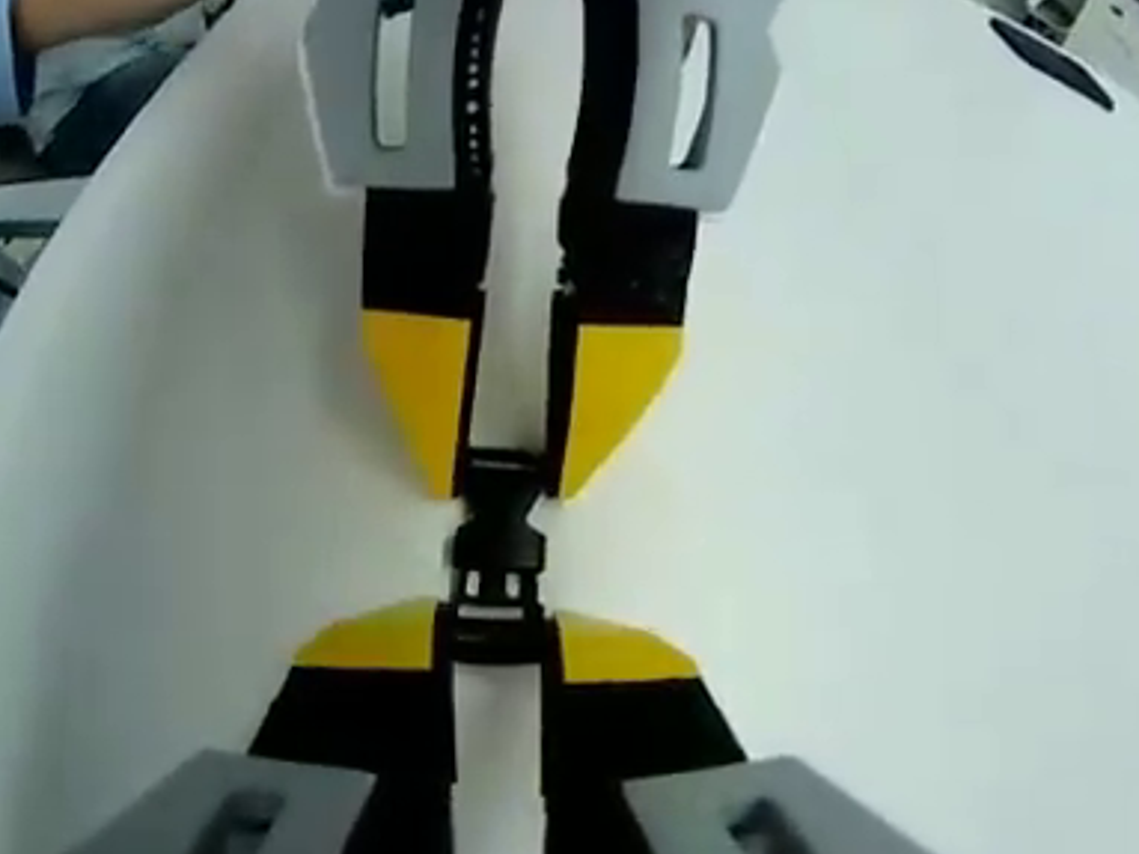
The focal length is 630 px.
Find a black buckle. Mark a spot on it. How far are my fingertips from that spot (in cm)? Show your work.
Where the fingertips would meet: pixel (554, 592), depth ~ 12.8 cm
Black buckle: pixel (495, 554), depth ~ 13.7 cm
Forward = object depth - fingertip depth = 13.7 - 12.8 = 0.9 cm
Right of the fingertips ~ -1.3 cm
Down from the fingertips ~ -0.6 cm
Straight-line distance = sqrt(forward**2 + right**2 + down**2) = sqrt(0.9**2 + (-1.3)**2 + (-0.6)**2) = 1.7 cm
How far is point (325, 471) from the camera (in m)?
0.148
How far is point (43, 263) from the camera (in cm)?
17.8
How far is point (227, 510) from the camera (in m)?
0.139
